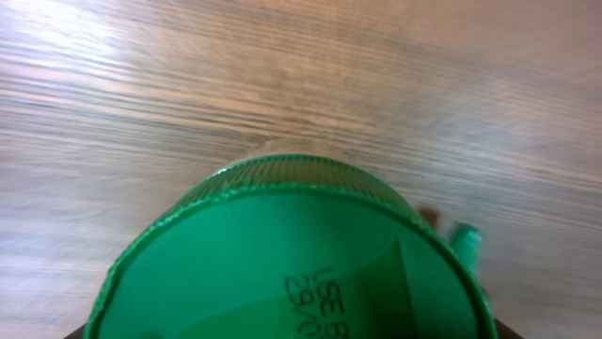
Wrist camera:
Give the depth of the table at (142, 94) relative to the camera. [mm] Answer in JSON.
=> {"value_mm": 140}
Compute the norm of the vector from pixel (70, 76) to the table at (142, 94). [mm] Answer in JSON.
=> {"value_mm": 31}
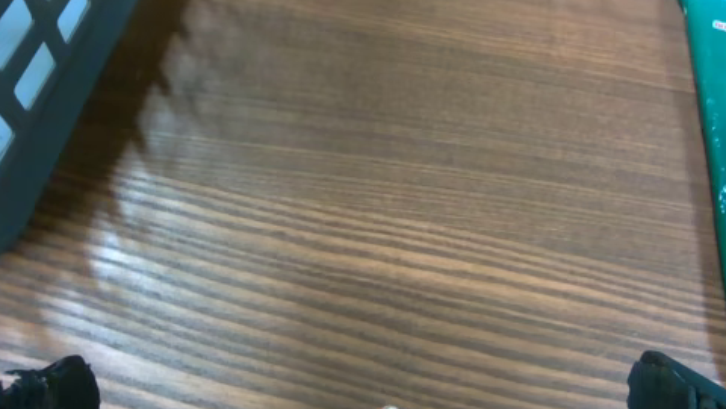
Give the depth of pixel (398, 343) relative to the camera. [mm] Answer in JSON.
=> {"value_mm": 206}
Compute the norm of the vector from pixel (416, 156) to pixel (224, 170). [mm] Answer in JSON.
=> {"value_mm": 96}
